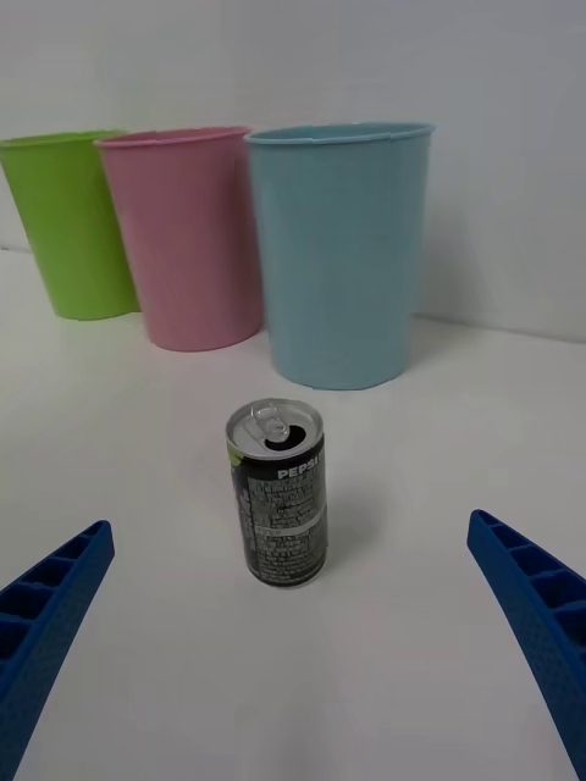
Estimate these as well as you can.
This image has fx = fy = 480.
**Question:** What's the span of the aluminum can along its longest direction?
**Answer:** about 113 millimeters

**Question:** need width of the aluminum can
**Answer:** about 49 millimeters

